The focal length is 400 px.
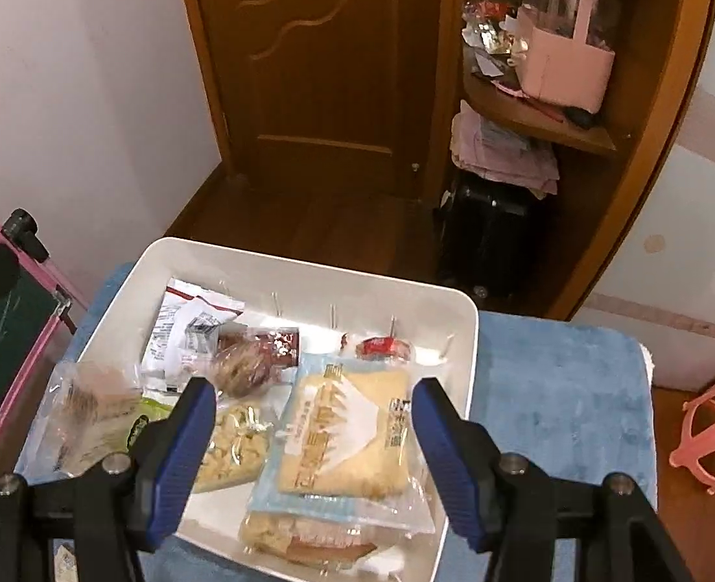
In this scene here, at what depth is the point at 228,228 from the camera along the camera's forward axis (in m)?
1.430

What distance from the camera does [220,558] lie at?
0.264m

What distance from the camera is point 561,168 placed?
887 millimetres

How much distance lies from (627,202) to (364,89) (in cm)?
94.2

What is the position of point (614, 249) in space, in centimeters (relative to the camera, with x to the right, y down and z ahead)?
(53.7, -8.0, 69.5)

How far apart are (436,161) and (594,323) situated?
0.790 m

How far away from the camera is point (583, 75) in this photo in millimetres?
584

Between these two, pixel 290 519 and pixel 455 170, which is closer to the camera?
pixel 290 519

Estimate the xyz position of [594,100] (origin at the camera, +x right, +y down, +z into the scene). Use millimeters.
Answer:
(478, -364, 615)

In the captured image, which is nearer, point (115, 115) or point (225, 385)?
point (225, 385)

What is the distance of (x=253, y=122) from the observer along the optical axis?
142.1cm

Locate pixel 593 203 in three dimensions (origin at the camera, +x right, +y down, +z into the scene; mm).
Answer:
(482, -170, 688)

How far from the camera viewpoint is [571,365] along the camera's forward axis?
374 mm

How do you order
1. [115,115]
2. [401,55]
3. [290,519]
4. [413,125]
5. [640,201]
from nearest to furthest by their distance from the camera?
1. [290,519]
2. [640,201]
3. [115,115]
4. [401,55]
5. [413,125]

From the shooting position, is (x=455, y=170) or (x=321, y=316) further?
(x=455, y=170)

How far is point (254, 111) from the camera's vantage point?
54.25 inches

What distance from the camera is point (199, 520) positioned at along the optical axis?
0.282 m

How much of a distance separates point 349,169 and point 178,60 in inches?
30.32

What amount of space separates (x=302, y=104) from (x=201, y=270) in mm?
1139

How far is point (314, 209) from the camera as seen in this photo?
1.501 meters

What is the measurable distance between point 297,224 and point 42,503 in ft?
4.712

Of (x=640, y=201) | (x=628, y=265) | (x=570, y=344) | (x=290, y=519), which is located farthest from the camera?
(x=628, y=265)

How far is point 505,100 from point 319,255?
0.855 meters
